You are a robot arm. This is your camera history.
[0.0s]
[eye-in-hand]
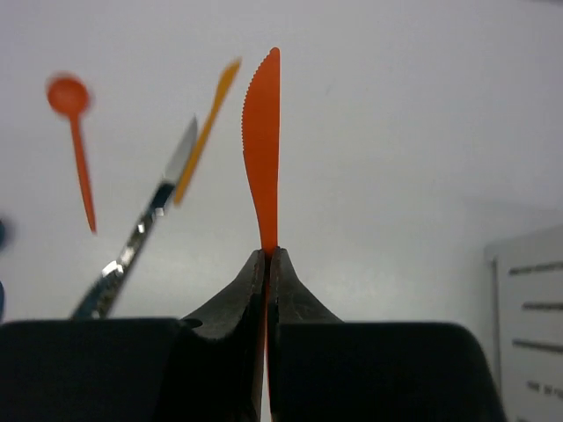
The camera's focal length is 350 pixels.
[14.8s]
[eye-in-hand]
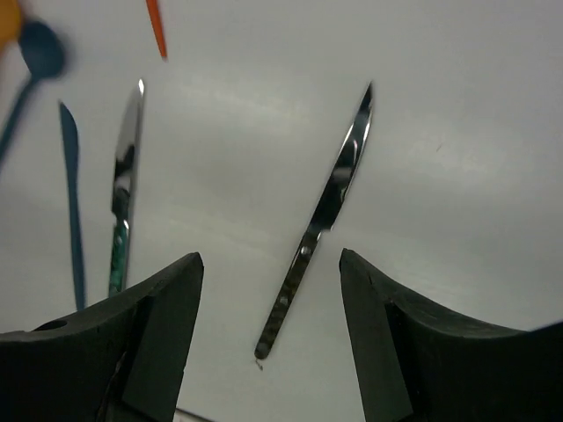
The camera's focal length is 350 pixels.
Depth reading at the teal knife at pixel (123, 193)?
11.5 inches.
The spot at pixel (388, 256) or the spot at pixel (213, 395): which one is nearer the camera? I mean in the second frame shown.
The spot at pixel (388, 256).
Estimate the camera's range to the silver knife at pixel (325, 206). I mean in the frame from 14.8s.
10.7 inches.
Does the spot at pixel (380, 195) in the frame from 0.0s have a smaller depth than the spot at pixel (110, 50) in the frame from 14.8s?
No.
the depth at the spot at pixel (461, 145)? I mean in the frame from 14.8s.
9.8 inches.
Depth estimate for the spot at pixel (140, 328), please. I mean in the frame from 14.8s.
3.3 inches.
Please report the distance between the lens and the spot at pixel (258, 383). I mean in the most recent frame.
12.0 inches.
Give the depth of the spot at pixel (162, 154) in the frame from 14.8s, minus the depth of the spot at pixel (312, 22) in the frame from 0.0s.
-6.3 inches.
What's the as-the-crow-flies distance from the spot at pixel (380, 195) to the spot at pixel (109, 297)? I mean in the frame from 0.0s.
11.7 inches.
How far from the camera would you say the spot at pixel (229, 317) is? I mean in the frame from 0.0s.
3.1 inches.
